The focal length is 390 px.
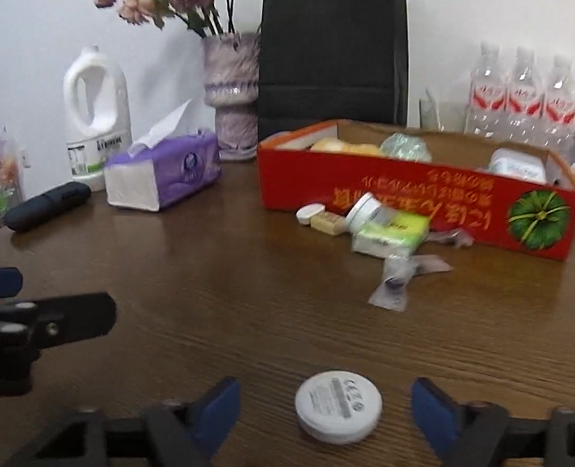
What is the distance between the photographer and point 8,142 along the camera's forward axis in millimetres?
1493

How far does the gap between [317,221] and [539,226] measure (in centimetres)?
20.7

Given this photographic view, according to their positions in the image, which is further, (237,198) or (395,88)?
(395,88)

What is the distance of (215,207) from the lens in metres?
0.46

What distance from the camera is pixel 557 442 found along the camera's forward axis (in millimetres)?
58

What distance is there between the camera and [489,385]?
0.18m

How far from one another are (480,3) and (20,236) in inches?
31.69

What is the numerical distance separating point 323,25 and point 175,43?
46.2 centimetres

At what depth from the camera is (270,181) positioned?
1.378 feet

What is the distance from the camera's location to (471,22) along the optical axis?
1.851 feet

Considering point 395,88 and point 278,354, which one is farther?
point 395,88

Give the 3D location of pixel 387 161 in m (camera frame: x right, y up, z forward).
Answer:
(0.090, 0.068, 0.348)

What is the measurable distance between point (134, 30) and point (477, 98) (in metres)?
0.89

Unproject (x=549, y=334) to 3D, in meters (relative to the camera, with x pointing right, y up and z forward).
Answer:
(0.173, -0.062, 0.211)

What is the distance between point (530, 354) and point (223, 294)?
21.4 centimetres

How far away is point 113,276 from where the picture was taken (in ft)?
1.05

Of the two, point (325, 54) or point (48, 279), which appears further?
point (325, 54)

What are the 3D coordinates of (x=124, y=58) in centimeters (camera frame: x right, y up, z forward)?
(-47.4, 51.6, 98.3)

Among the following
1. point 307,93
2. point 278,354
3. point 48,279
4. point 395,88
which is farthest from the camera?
point 307,93

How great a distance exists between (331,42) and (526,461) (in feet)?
2.09

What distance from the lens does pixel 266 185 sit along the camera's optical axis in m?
0.42

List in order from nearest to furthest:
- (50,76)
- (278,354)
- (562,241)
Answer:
(278,354) → (562,241) → (50,76)

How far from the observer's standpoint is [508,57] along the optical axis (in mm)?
545
